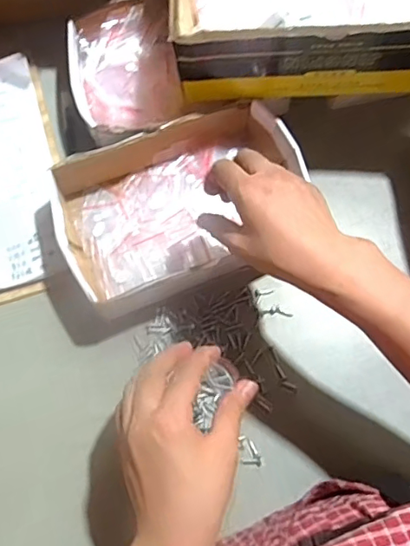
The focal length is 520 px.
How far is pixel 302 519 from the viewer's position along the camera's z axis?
0.413m

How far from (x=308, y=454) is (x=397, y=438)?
0.282 ft

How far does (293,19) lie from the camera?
53.1cm

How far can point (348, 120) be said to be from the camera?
62.5 cm

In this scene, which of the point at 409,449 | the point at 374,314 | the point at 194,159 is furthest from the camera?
the point at 194,159

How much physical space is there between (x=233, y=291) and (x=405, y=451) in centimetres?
21.8

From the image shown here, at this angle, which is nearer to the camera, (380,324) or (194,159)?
(380,324)

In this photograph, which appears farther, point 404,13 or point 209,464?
point 404,13

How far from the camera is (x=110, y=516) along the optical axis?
0.484m

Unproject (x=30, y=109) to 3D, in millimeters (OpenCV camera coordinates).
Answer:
(-211, -197, 599)

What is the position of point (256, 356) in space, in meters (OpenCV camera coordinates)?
(0.051, 0.083, 0.533)

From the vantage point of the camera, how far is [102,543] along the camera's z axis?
47.9 centimetres

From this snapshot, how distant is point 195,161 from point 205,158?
0.037 ft

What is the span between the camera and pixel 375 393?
20.78 inches

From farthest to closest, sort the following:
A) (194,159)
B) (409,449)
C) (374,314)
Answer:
1. (194,159)
2. (409,449)
3. (374,314)

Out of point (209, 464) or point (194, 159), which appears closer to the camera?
point (209, 464)

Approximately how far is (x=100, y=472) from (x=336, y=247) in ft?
0.990

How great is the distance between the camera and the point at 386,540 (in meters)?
0.316

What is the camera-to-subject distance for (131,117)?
56.8 cm

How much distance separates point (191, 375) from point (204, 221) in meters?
0.135

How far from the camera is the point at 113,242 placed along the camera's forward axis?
0.546 m

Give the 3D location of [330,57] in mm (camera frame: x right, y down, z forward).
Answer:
(120, -206, 481)

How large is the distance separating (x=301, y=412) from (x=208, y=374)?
0.155 metres
